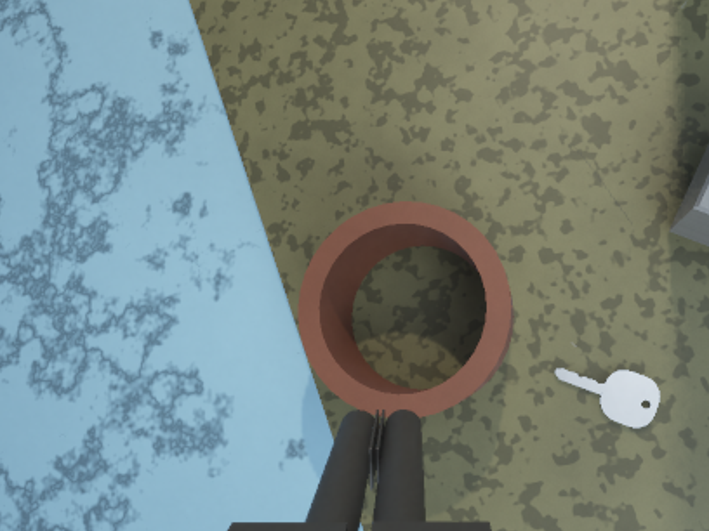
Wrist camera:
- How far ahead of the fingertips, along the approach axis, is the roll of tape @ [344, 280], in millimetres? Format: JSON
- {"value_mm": 116}
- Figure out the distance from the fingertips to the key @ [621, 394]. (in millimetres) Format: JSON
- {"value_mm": 146}
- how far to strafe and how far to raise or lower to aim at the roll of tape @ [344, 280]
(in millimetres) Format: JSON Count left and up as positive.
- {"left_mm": 25, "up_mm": 32}
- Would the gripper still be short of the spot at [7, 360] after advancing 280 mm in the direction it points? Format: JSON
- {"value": false}
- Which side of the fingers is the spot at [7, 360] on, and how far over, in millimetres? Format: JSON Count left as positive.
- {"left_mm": 246}
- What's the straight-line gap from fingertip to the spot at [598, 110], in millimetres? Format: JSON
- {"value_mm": 210}
